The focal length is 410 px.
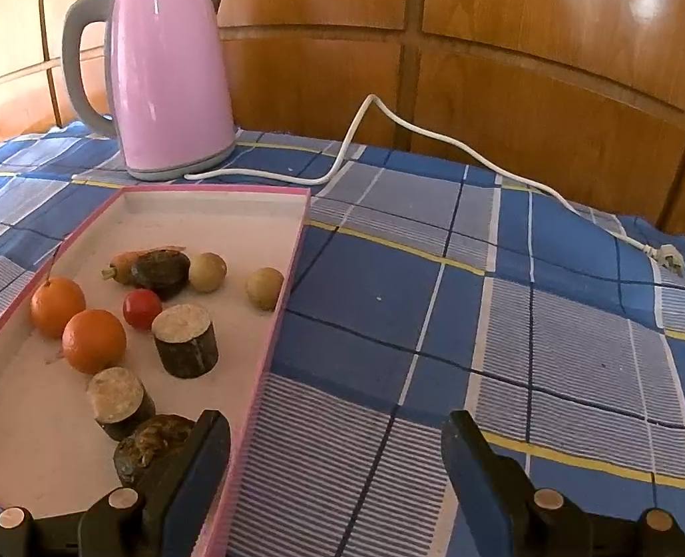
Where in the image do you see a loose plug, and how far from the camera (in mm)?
(670, 262), 325 mm

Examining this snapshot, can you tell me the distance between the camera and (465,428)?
3.85 inches

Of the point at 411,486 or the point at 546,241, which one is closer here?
the point at 411,486

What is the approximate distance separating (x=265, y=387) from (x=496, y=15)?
17.58 inches

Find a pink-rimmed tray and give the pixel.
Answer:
(251,341)

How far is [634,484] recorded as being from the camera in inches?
6.49

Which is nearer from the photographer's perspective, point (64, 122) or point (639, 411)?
point (639, 411)

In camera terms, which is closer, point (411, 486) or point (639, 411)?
point (411, 486)

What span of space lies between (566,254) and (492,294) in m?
0.11

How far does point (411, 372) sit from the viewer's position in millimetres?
229

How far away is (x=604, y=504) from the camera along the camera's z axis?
158mm

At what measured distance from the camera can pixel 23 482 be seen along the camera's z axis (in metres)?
0.14

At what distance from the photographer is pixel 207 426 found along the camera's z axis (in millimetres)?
95

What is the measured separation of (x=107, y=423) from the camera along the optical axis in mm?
158

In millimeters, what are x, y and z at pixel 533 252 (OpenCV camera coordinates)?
(173, -26, 342)

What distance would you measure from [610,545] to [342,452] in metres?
0.14

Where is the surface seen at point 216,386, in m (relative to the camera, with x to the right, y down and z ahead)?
(-0.067, 0.056, 0.204)

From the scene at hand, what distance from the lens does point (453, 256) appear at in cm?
32.4

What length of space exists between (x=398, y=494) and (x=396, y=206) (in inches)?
10.77
